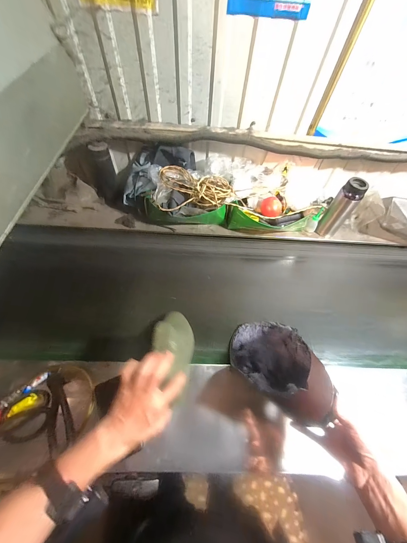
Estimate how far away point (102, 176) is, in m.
0.865
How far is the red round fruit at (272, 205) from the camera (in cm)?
86.2
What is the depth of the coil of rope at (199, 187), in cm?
82.7
